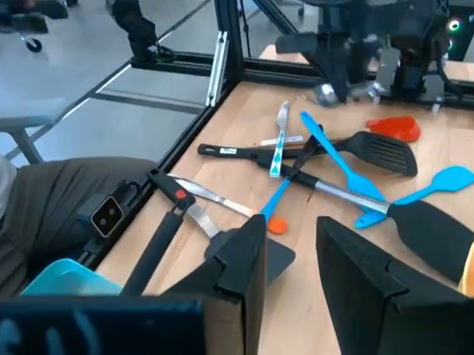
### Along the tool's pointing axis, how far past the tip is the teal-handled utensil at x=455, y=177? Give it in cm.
33.8 cm more.

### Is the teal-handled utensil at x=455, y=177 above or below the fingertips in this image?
In the image, the teal-handled utensil at x=455, y=177 is above the fingertips.

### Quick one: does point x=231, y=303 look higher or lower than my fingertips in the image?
Point x=231, y=303 is lower in the image.

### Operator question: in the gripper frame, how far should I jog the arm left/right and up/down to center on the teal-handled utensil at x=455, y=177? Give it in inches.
It's 10.6 in to the right and 4.4 in down.

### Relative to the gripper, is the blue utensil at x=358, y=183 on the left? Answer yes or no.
no

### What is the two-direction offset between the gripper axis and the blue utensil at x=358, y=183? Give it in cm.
Aligning the claw with the blue utensil at x=358, y=183 in the end effector's frame takes 12.5 cm to the right and 11.8 cm down.

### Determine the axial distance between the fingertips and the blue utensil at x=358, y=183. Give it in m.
0.332 m in the pointing direction.

